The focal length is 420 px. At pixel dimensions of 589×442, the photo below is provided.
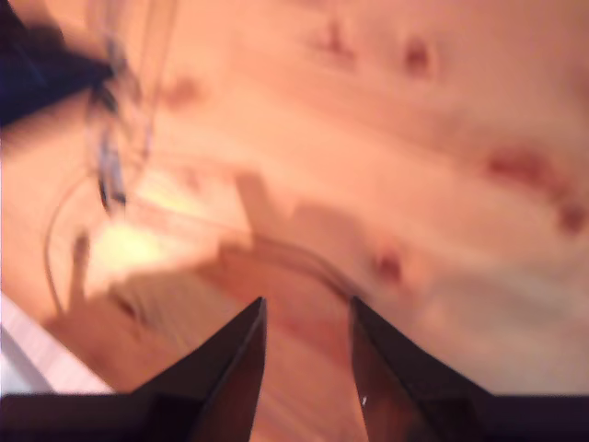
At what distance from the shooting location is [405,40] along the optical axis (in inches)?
12.24

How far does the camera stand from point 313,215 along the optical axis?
27.9 cm

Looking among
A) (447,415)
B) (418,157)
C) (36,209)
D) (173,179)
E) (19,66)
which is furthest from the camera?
(36,209)

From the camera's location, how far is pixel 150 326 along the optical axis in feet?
0.92

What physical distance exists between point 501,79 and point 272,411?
0.26m

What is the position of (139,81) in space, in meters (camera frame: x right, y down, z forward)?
(-0.143, -0.126, 0.372)

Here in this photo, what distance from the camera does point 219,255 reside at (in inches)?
11.29

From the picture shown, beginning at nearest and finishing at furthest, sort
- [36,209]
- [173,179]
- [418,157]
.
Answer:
[418,157] → [173,179] → [36,209]

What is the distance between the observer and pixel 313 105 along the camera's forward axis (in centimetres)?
31.2

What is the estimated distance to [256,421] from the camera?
241 millimetres

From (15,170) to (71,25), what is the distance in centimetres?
16.9

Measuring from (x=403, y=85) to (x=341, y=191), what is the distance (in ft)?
0.30

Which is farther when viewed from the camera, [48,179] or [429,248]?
[48,179]

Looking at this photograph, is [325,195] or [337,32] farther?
[337,32]

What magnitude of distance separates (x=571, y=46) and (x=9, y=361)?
1.438ft

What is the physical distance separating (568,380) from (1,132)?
0.948ft

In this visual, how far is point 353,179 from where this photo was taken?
281 mm

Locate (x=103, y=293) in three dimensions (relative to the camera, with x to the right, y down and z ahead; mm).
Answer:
(-141, 50, 300)

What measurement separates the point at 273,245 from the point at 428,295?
0.337 feet

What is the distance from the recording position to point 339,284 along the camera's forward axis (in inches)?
10.15

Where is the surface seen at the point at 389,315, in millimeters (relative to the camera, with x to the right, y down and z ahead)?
(52, 54, 244)

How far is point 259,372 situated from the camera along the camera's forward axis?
0.12m

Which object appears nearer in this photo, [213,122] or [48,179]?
[213,122]
